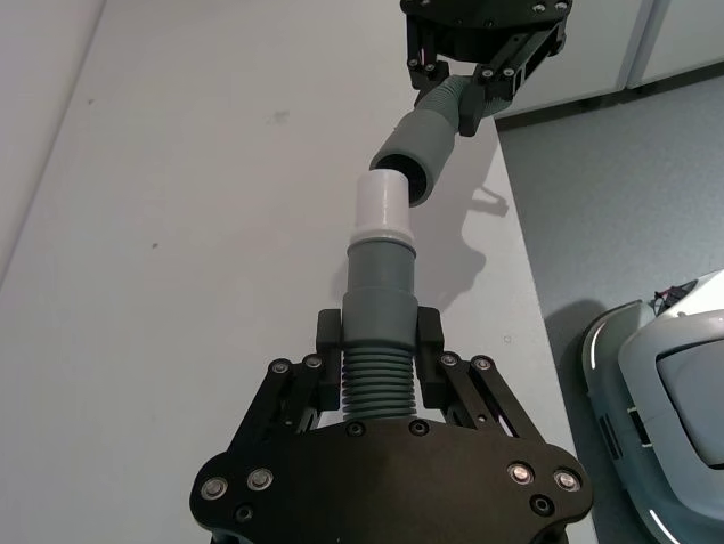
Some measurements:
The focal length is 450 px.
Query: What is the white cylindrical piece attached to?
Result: It is on the end of the grey hose held by the nearer gripper.
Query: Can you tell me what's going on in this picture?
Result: Two black robotic grippers hold grey ribbed hose pieces close together over a pale surface, with a rounded machine on the grey floor to the right.
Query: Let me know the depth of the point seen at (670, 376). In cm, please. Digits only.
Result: 65.5
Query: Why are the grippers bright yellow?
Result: They're not yellow; they're black.
